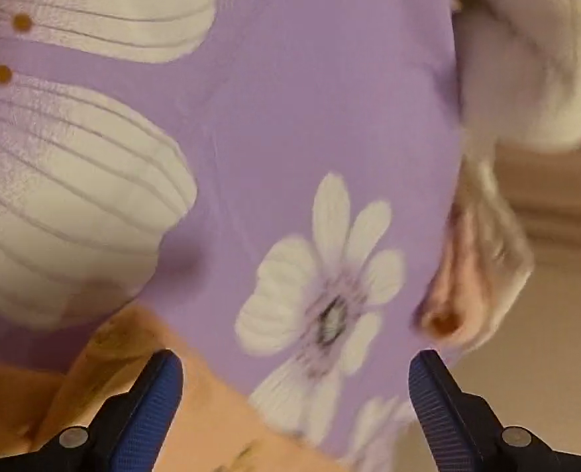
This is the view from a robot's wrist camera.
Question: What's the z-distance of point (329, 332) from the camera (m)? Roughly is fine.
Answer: Around 0.33 meters.

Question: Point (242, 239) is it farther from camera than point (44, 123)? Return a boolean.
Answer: true

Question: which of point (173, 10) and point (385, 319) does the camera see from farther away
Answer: My answer is point (385, 319).

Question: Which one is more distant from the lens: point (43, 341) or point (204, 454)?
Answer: My answer is point (204, 454).

